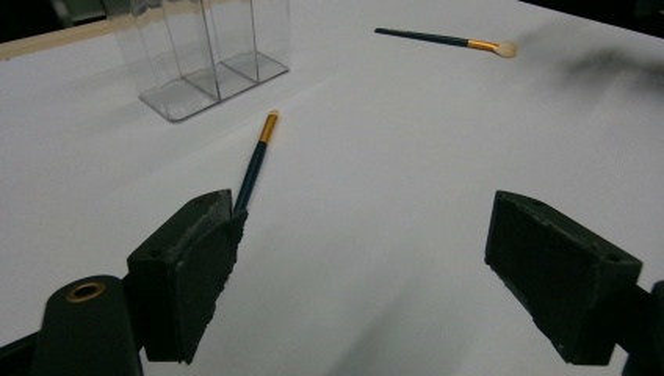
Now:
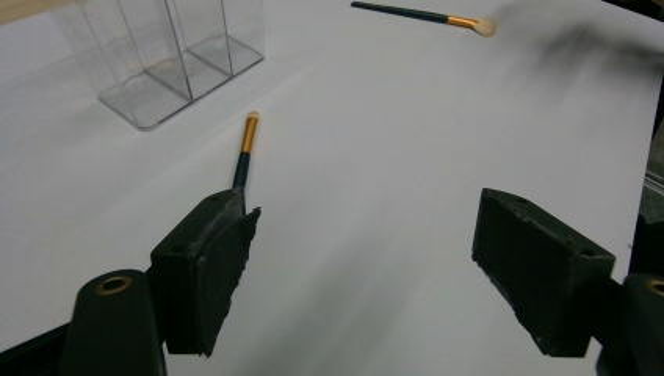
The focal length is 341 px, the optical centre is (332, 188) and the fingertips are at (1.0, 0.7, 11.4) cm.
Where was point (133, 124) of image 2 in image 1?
[166, 117]
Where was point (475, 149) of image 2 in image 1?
[494, 153]
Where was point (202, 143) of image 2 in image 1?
[224, 136]
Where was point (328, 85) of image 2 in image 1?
[347, 93]
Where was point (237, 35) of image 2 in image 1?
[266, 52]
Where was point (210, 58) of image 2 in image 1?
[240, 69]
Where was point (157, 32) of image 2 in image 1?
[196, 49]
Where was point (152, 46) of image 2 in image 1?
[191, 59]
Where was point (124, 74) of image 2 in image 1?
[164, 79]
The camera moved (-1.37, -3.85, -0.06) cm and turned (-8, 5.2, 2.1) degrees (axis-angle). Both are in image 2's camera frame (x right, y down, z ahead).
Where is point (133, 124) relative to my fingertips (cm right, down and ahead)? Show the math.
Same point in image 1: (166, 117)
Lens distortion: small
Corrected for the turn = (166, 117) rotated by (8, -5.2, -2.1) degrees = (114, 68)
Disparity in y = 68 - 124 = -56 px
Pixels from centre = 68 - 188 = -120 px
Depth = (focal length × move down - pixels from centre × move ahead) / disparity = (341 × (-3.85) - (-120) × (-0.06)) / (-56) = (-1312.85 - 7.2) / (-56) = -1320.05 / (-56) = 23.6 cm
Right of the camera = (x - centre x) × depth / focal length = (133 - 332) × 23.6 / 341 = -13.8 cm
Down from the camera = (y - centre y) × depth / focal length = (124 - 188) × 23.6 / 341 = -4.4 cm
Offset = (right, down, depth) - fingertips = (-13.8, -4.4, 23.6) - (1.0, 0.7, 11.4) = (-14.8, -5.1, 12.2) cm
Between the fingers? no
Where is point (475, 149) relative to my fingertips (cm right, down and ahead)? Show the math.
Same point in image 1: (494, 153)
Lens distortion: small
Corrected for the turn = (494, 153) rotated by (8, -5.2, -2.1) degrees = (459, 101)
Disparity in y = 101 - 149 = -48 px
Pixels from centre = 101 - 188 = -87 px
Depth = (focal length × move down - pixels from centre × move ahead) / disparity = (341 × (-3.85) - (-87) × (-0.06)) / (-48) = (-1312.85 - 5.22) / (-48) = -1318.07 / (-48) = 27.5 cm
Right of the camera = (x - centre x) × depth / focal length = (475 - 332) × 27.5 / 341 = 11.5 cm
Down from the camera = (y - centre y) × depth / focal length = (149 - 188) × 27.5 / 341 = -3.1 cm
Offset = (right, down, depth) - fingertips = (11.5, -3.1, 27.5) - (1.0, 0.7, 11.4) = (10.5, -3.8, 16.1) cm
Between the fingers? no
